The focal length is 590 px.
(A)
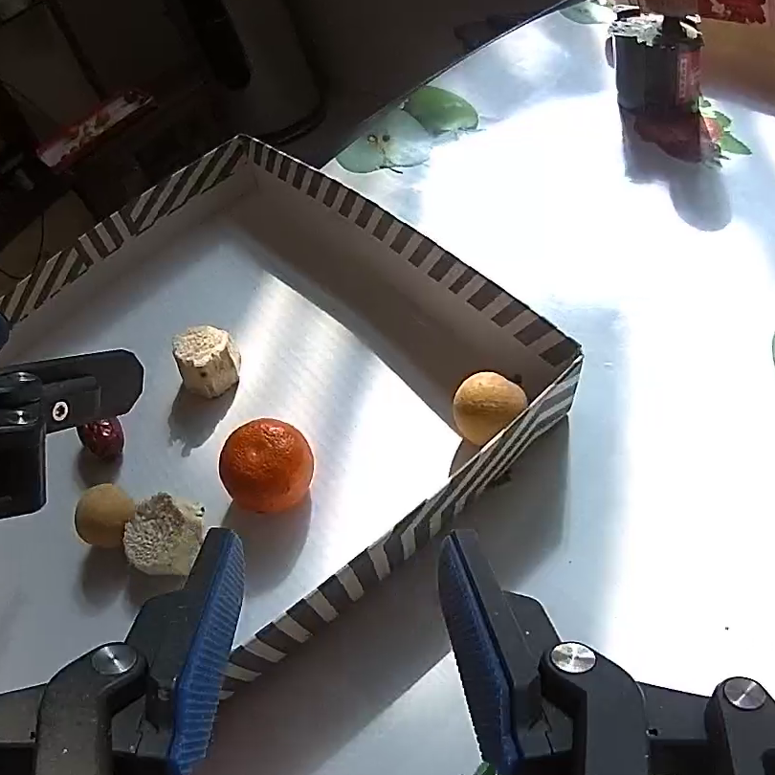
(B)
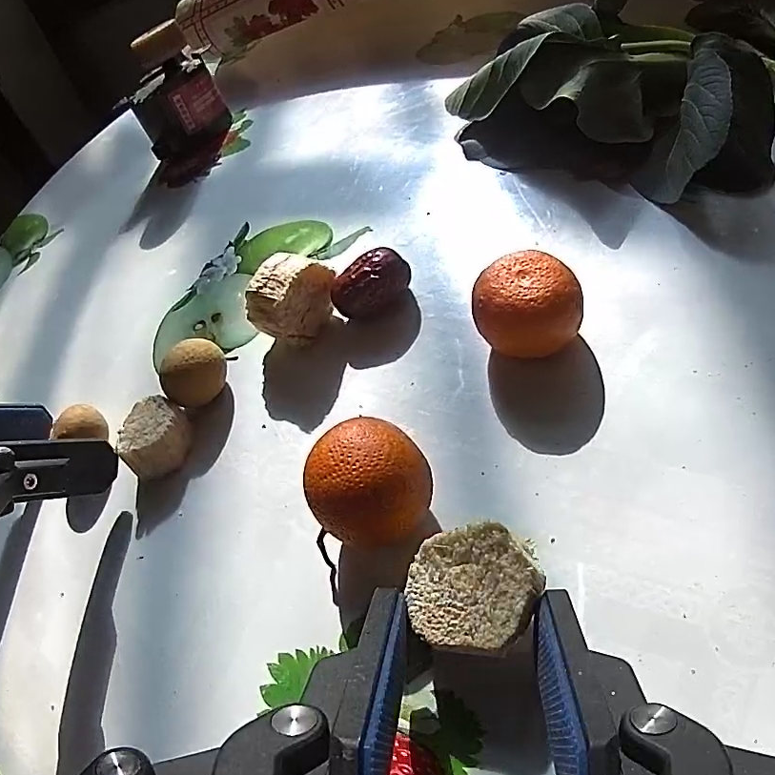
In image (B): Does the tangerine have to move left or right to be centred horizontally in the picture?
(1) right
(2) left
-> (2)
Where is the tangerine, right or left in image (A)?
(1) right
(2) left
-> (2)
